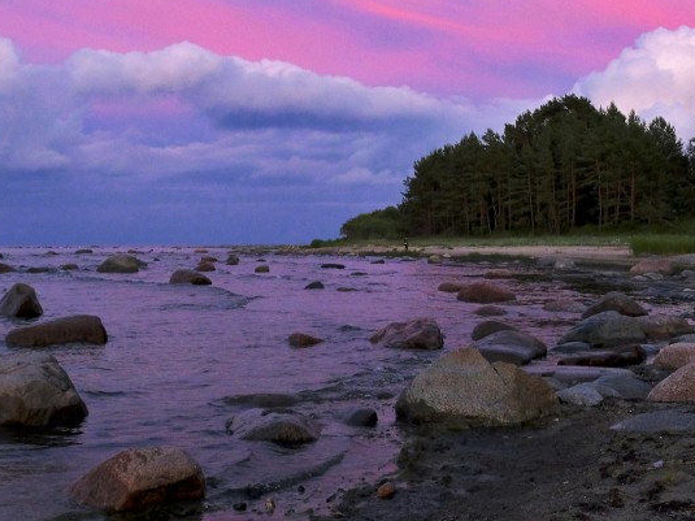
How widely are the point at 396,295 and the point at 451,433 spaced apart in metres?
17.6

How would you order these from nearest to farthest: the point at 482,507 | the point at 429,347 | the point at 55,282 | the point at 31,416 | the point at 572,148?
the point at 482,507 < the point at 31,416 < the point at 429,347 < the point at 55,282 < the point at 572,148

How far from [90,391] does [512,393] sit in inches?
215

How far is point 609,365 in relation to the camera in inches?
447

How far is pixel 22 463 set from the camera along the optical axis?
741 cm

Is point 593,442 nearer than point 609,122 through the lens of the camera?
Yes

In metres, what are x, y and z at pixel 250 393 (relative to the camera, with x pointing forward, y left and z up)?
(10.47, 1.22, -1.68)

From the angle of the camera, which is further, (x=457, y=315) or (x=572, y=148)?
(x=572, y=148)

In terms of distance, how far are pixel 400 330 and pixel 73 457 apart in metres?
7.86

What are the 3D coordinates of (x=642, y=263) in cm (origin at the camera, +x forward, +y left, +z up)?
(3336, -1220, -11)

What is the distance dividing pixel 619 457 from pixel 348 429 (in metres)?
2.96

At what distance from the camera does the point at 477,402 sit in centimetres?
848

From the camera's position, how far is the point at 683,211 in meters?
71.9

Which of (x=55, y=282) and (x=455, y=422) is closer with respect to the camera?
(x=455, y=422)

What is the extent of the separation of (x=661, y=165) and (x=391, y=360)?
63.1 metres

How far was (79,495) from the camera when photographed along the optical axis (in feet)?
20.7

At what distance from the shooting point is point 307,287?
29307 mm

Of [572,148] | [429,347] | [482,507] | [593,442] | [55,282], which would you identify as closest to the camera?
[482,507]

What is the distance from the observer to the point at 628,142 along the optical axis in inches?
2659

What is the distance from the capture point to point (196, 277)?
101ft

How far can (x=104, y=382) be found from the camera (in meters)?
11.4

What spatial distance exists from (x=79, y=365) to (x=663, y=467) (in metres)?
9.32

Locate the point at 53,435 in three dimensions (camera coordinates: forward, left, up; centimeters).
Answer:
(844, 296, -177)
